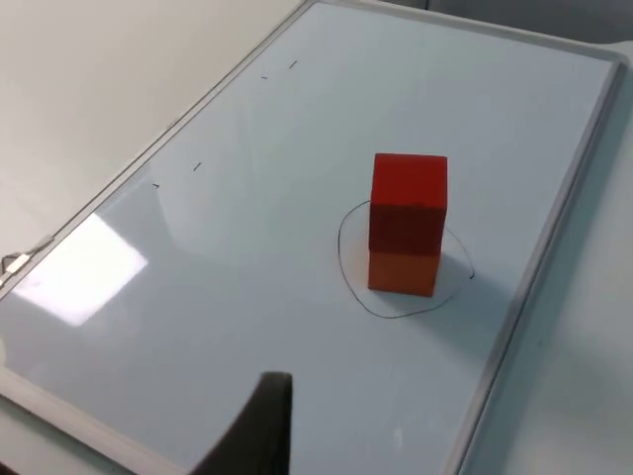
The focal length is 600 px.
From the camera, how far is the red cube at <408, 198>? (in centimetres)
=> 38.8 cm
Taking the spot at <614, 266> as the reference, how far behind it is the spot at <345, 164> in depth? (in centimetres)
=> 9.4 cm
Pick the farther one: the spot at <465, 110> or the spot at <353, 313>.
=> the spot at <465, 110>
